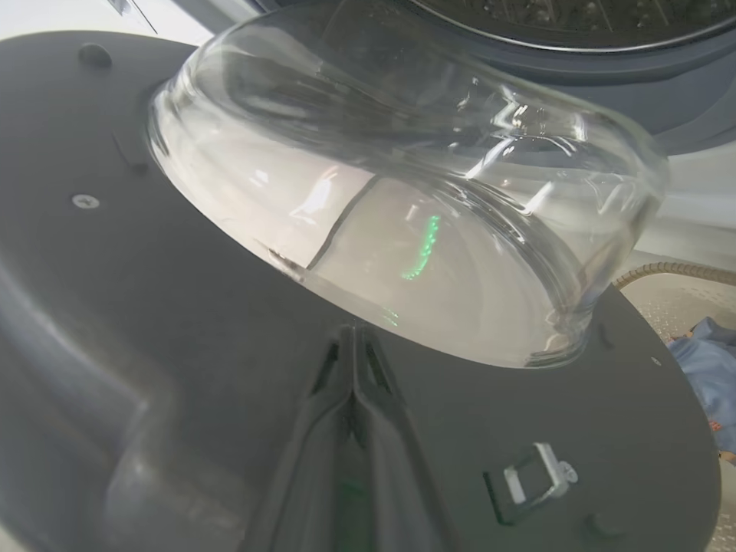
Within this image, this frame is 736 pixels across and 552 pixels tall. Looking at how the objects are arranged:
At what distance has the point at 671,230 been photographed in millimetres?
392

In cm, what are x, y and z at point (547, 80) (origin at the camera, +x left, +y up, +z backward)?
(-15.4, 16.9, -34.7)

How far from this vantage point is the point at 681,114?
0.28 metres

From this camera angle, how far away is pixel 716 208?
31.0 cm

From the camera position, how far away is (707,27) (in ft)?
0.98

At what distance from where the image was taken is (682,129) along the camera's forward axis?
10.75 inches

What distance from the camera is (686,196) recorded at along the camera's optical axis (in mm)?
325

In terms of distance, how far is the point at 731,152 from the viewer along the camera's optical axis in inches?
9.58

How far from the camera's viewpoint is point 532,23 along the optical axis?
352 millimetres

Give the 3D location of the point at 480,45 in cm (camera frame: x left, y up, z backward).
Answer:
(-9.7, 20.0, -34.8)

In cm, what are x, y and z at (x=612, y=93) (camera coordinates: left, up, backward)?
(-19.7, 14.8, -32.6)

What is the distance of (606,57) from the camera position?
33.4cm
